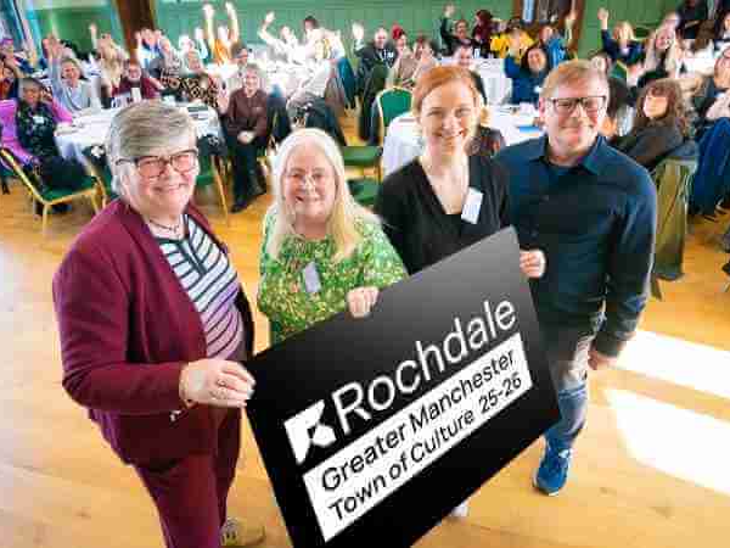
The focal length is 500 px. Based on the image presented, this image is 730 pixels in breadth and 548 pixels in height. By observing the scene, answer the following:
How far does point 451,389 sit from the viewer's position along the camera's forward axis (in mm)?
1068

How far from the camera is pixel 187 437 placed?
123 cm

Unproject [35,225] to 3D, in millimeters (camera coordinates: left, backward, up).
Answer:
(3139, -4885, 460)

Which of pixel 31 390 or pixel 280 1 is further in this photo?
pixel 280 1

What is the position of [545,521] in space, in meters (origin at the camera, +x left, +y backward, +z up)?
(-0.72, -1.93, -0.98)

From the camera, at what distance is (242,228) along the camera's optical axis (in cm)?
462

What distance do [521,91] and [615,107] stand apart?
219cm

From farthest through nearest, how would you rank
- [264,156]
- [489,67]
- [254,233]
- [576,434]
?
[489,67] > [264,156] > [254,233] > [576,434]

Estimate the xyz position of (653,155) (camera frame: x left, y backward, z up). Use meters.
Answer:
(-1.75, -2.94, 0.72)

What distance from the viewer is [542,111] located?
149cm

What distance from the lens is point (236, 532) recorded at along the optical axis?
188cm

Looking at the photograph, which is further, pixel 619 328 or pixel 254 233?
pixel 254 233

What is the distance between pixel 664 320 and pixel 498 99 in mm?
4522

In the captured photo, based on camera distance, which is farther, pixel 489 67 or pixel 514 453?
pixel 489 67

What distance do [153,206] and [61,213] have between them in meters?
4.80

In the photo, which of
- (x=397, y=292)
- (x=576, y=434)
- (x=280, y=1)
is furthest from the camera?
(x=280, y=1)

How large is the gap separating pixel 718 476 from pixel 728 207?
3.34m

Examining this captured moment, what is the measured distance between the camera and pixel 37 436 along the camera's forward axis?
2453 millimetres

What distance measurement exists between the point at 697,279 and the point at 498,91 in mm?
4157

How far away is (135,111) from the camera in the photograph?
3.49 ft

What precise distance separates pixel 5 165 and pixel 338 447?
17.0 feet

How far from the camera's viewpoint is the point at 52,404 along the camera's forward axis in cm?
264

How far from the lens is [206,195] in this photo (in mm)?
5430
